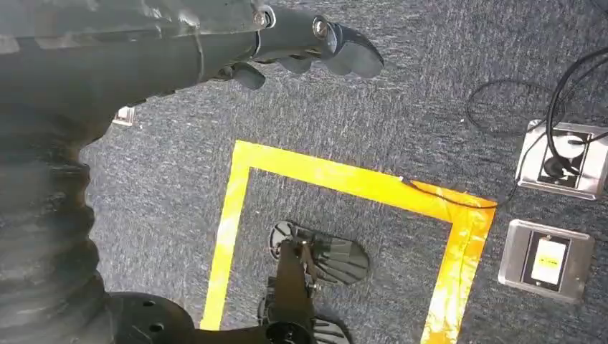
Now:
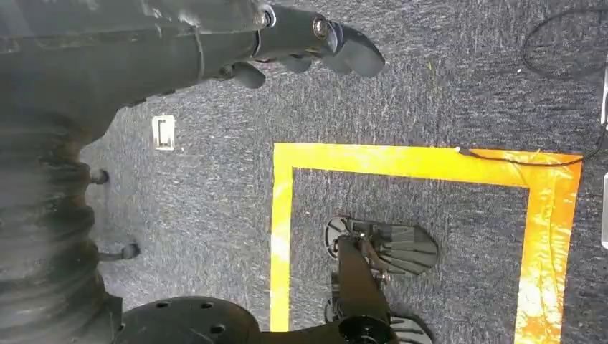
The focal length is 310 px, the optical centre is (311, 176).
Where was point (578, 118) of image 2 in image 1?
[499, 171]
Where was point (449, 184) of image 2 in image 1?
[389, 208]
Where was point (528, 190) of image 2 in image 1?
[451, 224]
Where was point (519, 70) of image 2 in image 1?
[462, 120]
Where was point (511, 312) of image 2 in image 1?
[420, 326]
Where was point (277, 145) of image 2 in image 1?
[238, 143]
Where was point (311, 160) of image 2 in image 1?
[269, 163]
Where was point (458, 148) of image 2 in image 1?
[401, 178]
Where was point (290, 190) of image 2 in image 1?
[244, 188]
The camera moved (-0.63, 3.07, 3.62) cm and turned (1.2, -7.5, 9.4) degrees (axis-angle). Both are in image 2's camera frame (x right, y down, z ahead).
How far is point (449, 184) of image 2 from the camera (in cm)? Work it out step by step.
Same point in image 1: (389, 208)
Lens distortion: small
With the camera's turn undone = (389, 208) rotated by (-1.2, 7.5, -9.4) degrees = (439, 199)
Parallax in y = 199 - 184 = 15 px
Pixels from centre = 199 - 176 = 23 px
Depth = (focal length * move down - pixels from centre * move ahead) / parallax = (310 * 3.07 - 23 * 3.62) / 15 = (951.7 - 83.26) / 15 = 868.44 / 15 = 57.9 cm
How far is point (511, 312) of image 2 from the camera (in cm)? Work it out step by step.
Same point in image 1: (420, 326)
Lens distortion: small
With the camera's turn undone = (420, 326) rotated by (-1.2, 7.5, -9.4) degrees = (495, 319)
Parallax in x = 495 - 511 = -16 px
Pixels from centre = 495 - 311 = 184 px
Depth = (focal length * move right - pixels from centre * move ahead) / parallax = (310 * (-0.63) - 184 * 3.62) / (-16) = (-195.3 - 666.08) / (-16) = -861.38 / (-16) = 53.8 cm
